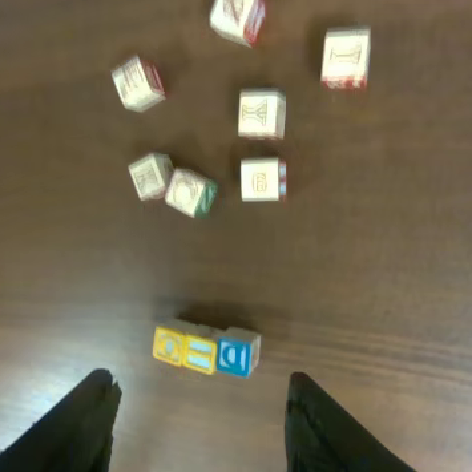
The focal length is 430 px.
Q: Before approaching the top block @ [237, 15], how far must I move horizontally and vertically to be lined up? Roughly is fine.
A: Right by 29 mm, up by 87 mm
Q: what depth is the top block @ [237, 15] at
Roughly is fine.
A: 333 mm
